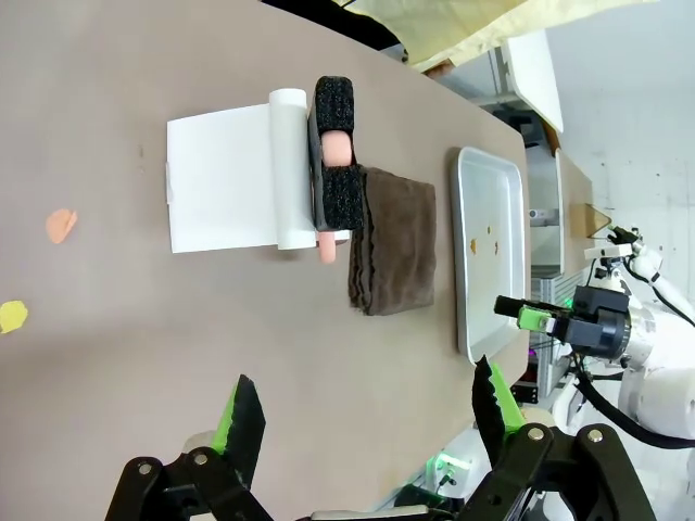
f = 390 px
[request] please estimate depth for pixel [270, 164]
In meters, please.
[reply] ~0.257 m
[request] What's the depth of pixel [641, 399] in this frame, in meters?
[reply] ~0.389 m
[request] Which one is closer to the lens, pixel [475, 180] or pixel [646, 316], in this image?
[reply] pixel [646, 316]
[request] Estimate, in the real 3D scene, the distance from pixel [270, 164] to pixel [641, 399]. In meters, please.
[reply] ~0.498 m
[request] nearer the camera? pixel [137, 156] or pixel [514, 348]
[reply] pixel [137, 156]
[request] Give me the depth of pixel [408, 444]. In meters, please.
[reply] ~0.529 m
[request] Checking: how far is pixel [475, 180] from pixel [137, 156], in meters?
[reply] ~0.562 m
